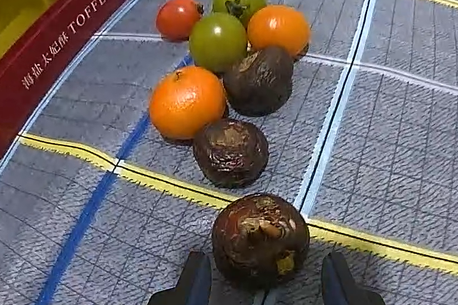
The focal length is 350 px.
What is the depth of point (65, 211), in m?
0.170
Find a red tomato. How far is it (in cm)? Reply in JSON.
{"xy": [180, 13], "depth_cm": 21.6}
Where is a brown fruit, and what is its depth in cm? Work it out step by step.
Location: (259, 236)
Edges: (212, 247), (309, 235)
Apparent size = √((309 − 212)² + (247 − 235)²) = 98 px
Real size ≈ 3.6 cm
Depth = focal length × real size ÷ apparent size = 350 × 3.6 ÷ 98 = 12.9 cm
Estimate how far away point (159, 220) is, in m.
0.163
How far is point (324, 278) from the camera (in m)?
0.108
